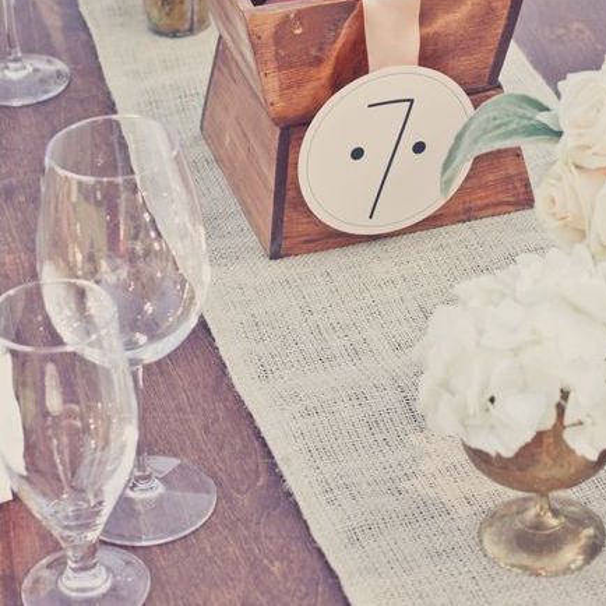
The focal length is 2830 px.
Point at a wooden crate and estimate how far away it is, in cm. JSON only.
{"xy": [323, 64], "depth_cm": 166.3}
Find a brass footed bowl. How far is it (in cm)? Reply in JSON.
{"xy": [541, 514], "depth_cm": 144.9}
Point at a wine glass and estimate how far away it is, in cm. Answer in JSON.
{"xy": [145, 278], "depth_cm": 145.1}
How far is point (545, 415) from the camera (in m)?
1.37
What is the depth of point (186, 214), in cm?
145.1
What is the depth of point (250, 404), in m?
1.56
